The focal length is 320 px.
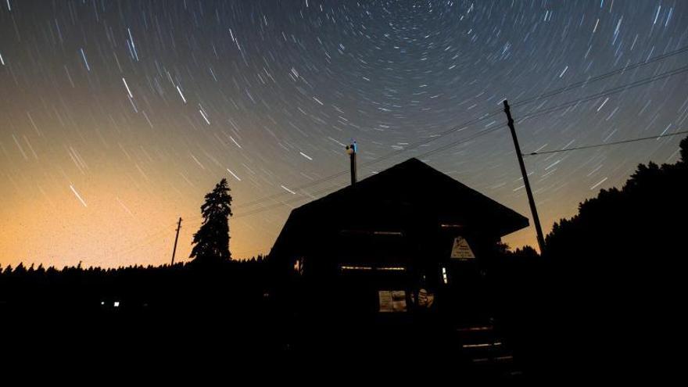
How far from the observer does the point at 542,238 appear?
43.7 feet

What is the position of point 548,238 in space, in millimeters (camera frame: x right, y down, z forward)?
(17805, 3949, 28047)

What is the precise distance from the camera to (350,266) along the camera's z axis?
33.4ft

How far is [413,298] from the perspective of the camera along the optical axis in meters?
10.2

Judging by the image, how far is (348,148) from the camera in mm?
15234

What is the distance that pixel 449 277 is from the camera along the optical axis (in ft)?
35.9

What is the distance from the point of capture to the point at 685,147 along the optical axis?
25500mm

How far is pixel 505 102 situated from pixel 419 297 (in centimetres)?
1111

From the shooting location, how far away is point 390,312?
9.91m

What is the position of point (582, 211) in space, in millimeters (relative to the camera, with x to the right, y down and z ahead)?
(18965, 1433, 25656)

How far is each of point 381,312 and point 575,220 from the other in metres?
23.5

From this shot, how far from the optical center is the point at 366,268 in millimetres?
10289

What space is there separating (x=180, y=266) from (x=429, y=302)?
428 inches

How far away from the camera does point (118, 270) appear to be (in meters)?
14.5

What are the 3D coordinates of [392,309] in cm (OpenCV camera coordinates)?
(151, 358, 995)

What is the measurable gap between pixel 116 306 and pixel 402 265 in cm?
1231
